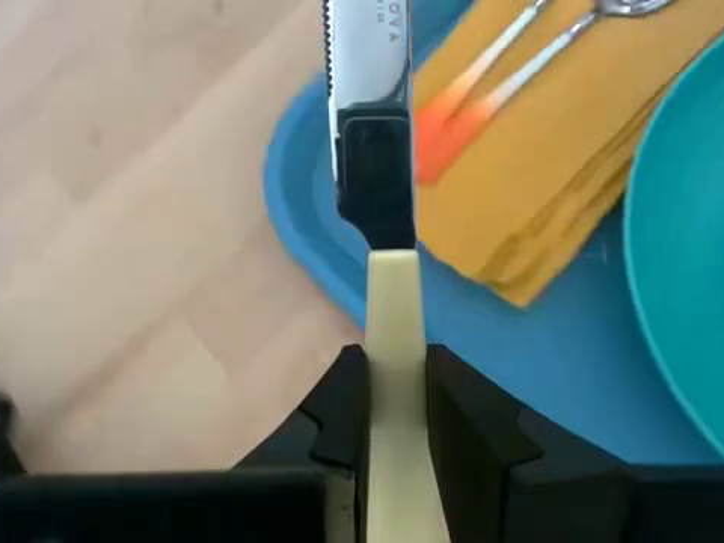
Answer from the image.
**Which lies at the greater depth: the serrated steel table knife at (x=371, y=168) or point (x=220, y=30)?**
Point (x=220, y=30)

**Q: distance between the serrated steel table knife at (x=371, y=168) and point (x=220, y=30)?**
26.8 cm

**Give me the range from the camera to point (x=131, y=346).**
27.1 cm

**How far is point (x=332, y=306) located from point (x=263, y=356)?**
4.6 cm

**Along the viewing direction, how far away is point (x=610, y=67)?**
25.7 cm

